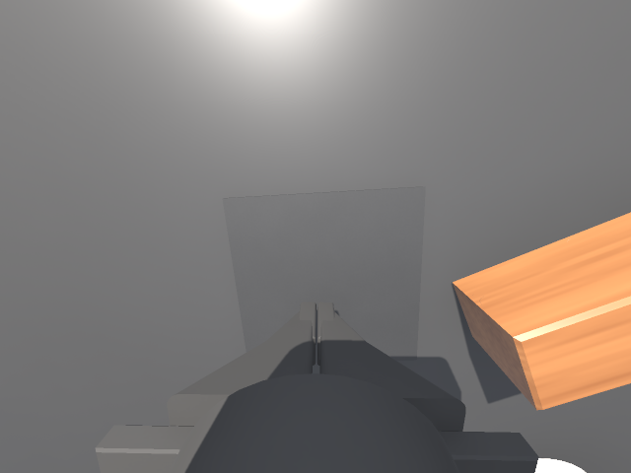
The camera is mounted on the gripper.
Input: How far does the camera sit from the block at x=558, y=314?
a) 0.085 metres
b) 0.760 metres
c) 0.176 metres
d) 0.366 metres
Output: a) 0.085 metres
Input: Distance from the block at x=558, y=314 to the point at x=25, y=125?
a) 0.140 metres
b) 0.225 metres
Output: b) 0.225 metres
Input: I'd like the distance from the camera to the point at x=473, y=304.
a) 0.071 metres
b) 0.108 metres
Output: b) 0.108 metres
